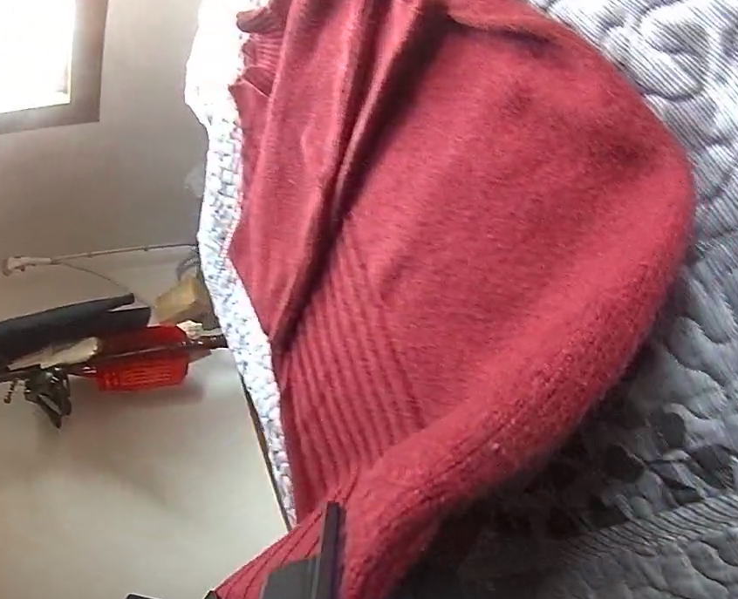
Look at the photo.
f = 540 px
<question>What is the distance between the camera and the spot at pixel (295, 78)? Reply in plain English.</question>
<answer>About 458 mm.</answer>
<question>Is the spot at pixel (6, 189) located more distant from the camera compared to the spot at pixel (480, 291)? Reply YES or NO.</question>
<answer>YES.</answer>
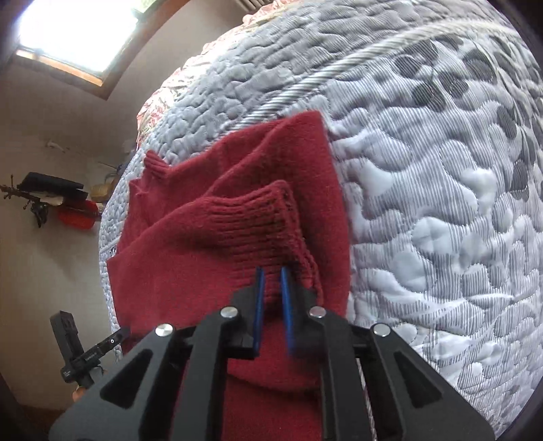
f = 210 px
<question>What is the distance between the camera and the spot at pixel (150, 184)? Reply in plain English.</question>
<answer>About 242 mm.</answer>
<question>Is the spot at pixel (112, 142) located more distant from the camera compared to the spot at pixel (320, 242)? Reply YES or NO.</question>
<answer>YES.</answer>
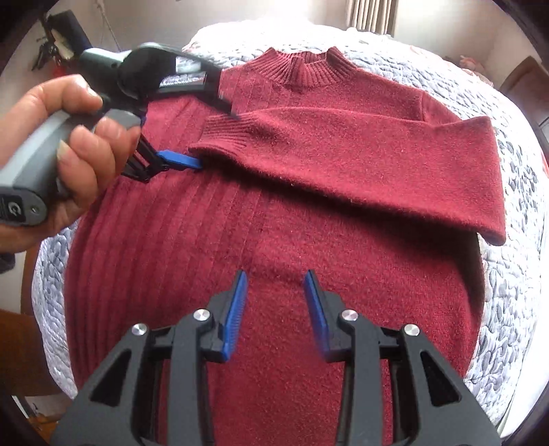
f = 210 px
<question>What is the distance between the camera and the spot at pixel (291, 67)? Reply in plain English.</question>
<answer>About 242 mm.</answer>
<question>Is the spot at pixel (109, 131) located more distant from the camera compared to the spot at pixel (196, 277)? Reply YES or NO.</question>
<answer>NO.</answer>
